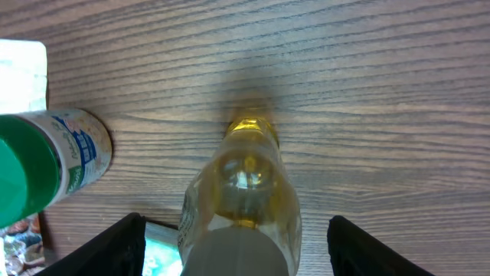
Left/right offset of the green-lidded jar at column 55, row 142 with respect to the end effector? Measure in centimeters. -> left 12
Estimate the camera's range to the green-lidded jar at column 55, row 142. Measure in centimeters. -> 16
